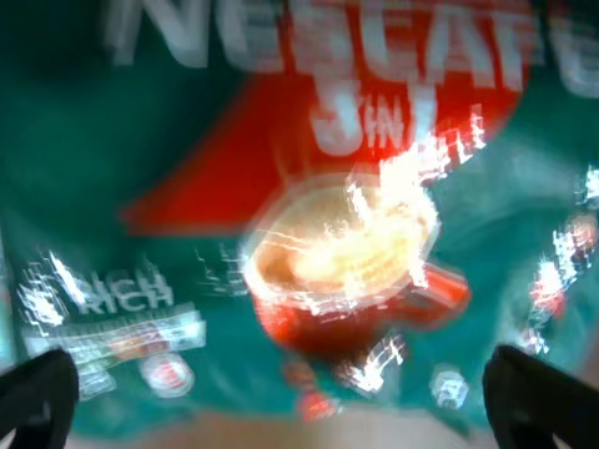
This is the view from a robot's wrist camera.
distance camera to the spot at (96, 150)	9 cm
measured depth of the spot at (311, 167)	10 cm
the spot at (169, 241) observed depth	10 cm
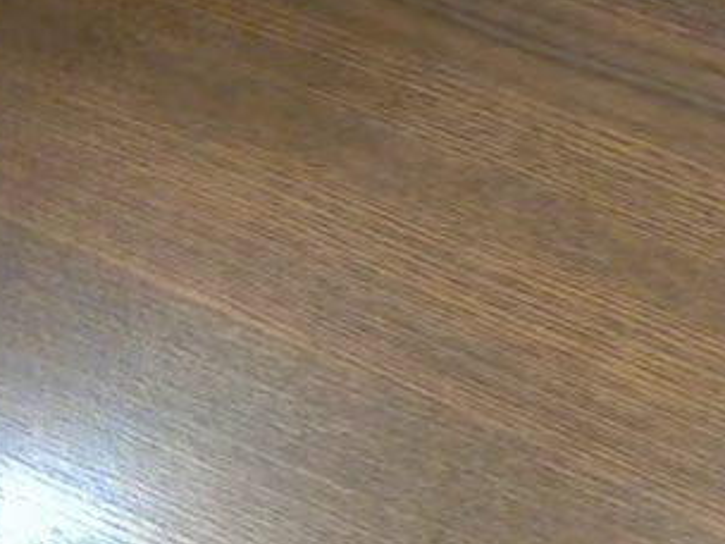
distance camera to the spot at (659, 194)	22 cm
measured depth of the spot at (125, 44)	27 cm
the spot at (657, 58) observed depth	22 cm
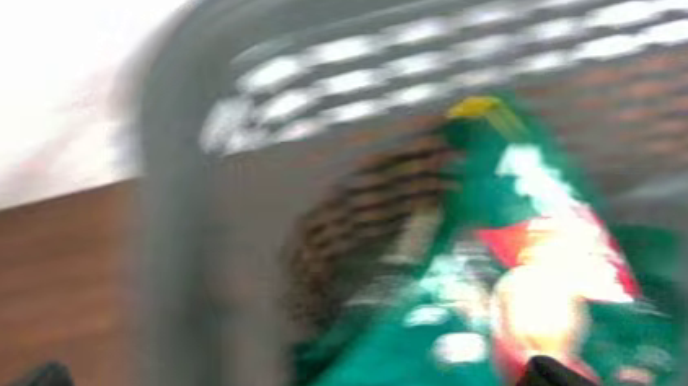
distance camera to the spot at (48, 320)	45 cm
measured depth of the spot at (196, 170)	23 cm
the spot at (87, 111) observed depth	42 cm
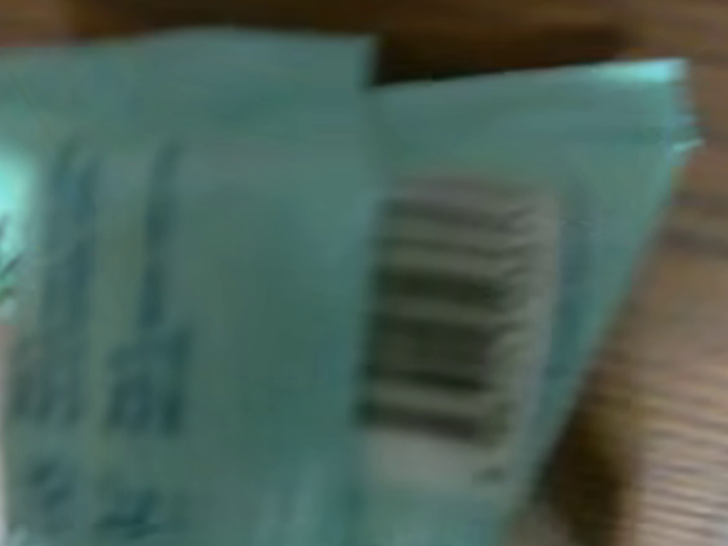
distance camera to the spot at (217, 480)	6 cm
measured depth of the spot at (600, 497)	10 cm
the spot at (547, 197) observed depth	7 cm
